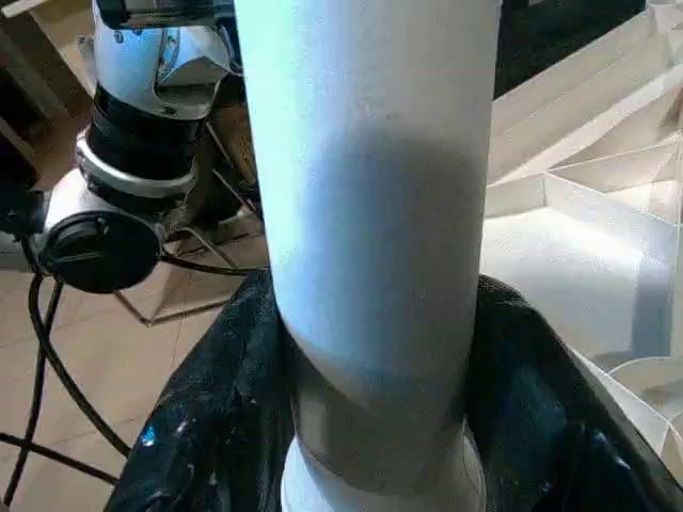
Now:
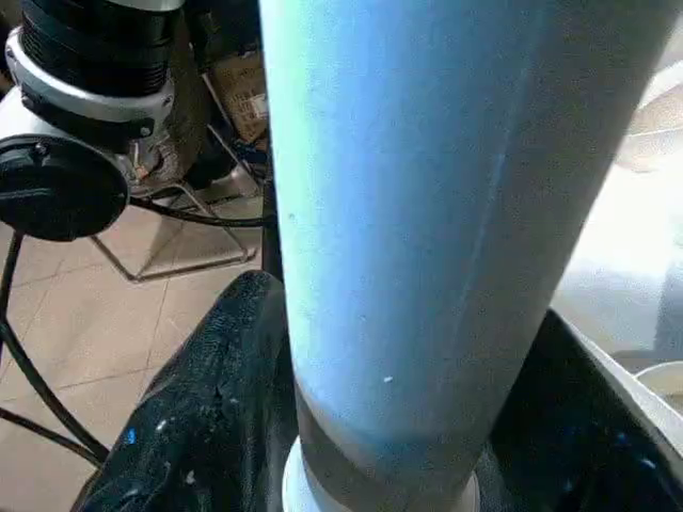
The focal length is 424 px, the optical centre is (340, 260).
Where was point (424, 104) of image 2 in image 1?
[353, 172]
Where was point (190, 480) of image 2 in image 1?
on the gripper
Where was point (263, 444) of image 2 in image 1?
on the gripper
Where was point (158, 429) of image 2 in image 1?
on the gripper
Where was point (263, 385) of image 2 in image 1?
on the gripper
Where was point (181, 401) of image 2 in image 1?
on the gripper
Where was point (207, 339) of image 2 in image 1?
on the gripper
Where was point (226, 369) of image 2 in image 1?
on the gripper
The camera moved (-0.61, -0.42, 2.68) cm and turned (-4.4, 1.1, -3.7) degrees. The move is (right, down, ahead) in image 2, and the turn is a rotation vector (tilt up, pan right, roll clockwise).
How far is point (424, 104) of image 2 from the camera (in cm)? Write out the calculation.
Same point in image 1: (353, 172)
Lens distortion: small
Corrected for the turn = (353, 172) rotated by (4.4, -1.1, 3.7) degrees = (352, 138)
Disparity in x = 352 − 424 = -72 px
Pixels from centre = 352 − 340 = 12 px
Depth = (focal length × move right − pixels from centre × move ahead) / disparity = (424 × (-0.61) − 12 × 2.68) / (-72) = (-258.64 − 32.16) / (-72) = -290.8 / (-72) = 4.0 cm
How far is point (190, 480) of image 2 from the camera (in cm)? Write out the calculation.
Same point in image 1: it moves with the camera, so can't triangulate
Depth ≈ 5.2 cm
